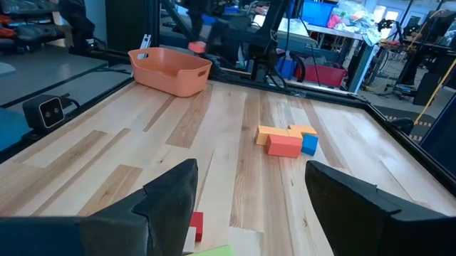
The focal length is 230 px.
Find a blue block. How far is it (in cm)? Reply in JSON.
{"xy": [311, 139], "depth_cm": 48.1}
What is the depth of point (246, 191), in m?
0.346
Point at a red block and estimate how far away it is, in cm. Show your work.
Pixel: (283, 146)
Edge pixels: (266, 144), (300, 148)
Size in the image = √((300 − 266)² + (148 − 144)²) = 34 px
Physical size ≈ 6.5 cm
Depth = focal length × physical size ÷ size in the image = 230 × 6.5 ÷ 34 = 44.0 cm
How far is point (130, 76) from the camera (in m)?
0.691
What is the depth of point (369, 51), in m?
2.812
